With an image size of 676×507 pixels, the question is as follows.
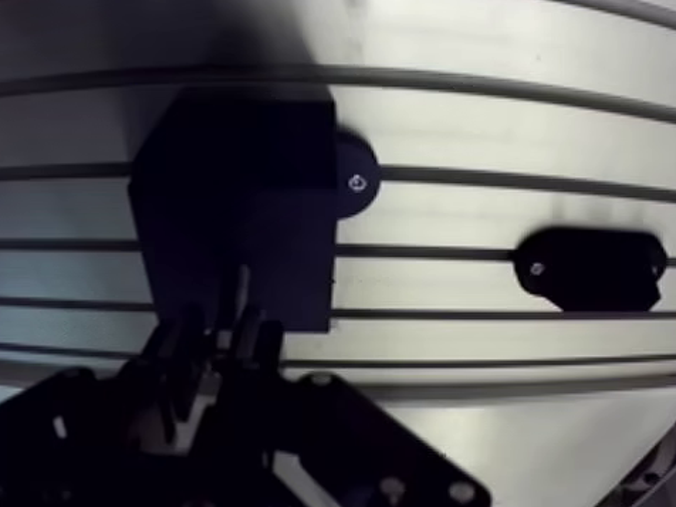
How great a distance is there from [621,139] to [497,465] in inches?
12.54

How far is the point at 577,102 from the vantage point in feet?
0.78

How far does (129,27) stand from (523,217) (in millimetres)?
216

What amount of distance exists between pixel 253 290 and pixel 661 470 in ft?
1.62

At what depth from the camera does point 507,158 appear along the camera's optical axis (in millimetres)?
256

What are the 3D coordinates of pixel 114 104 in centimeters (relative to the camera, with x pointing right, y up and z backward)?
(-10.3, 7.0, -23.1)

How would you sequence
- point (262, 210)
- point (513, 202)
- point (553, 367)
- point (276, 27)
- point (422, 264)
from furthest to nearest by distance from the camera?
point (553, 367) > point (422, 264) > point (513, 202) > point (276, 27) > point (262, 210)

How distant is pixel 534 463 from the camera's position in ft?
1.48

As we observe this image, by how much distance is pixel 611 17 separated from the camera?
0.676 feet

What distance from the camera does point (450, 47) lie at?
0.22 meters

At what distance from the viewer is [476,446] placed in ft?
1.38

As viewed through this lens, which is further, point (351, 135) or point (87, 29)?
point (351, 135)

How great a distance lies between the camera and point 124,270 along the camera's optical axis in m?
0.30

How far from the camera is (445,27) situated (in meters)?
0.21

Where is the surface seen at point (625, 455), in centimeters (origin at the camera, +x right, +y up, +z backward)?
(28.4, -19.4, -45.2)

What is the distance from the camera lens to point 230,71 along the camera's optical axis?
0.749 ft

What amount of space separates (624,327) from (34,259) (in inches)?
15.47

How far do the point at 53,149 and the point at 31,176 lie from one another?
2.6 cm

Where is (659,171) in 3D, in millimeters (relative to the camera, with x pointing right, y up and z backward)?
(177, 47, -259)

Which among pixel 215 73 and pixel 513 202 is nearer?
pixel 215 73

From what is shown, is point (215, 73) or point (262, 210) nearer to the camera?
point (262, 210)

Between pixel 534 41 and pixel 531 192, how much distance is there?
0.273 ft

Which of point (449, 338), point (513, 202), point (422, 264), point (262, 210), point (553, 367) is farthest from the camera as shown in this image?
point (553, 367)
